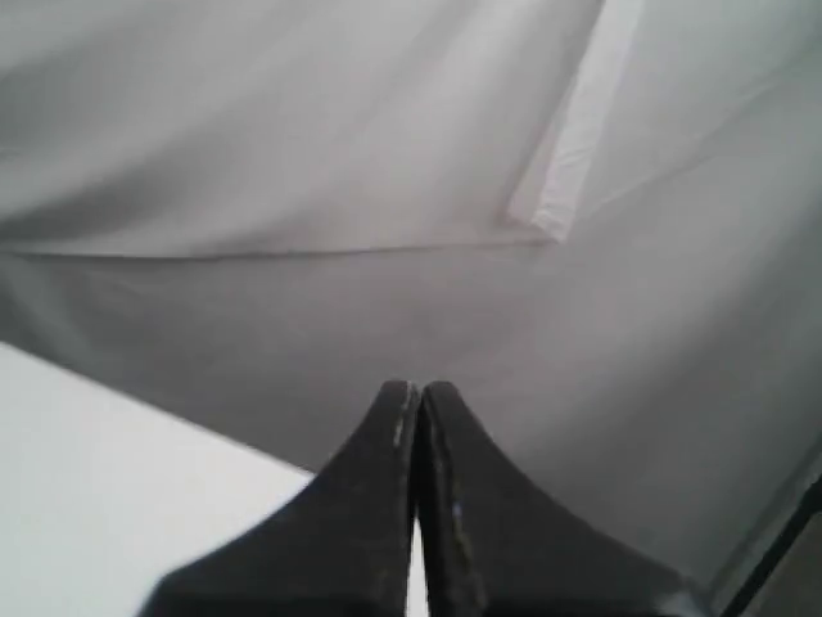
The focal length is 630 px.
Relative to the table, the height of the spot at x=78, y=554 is 0.00 m.
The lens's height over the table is 0.50 m.
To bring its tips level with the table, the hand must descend 0.42 m.
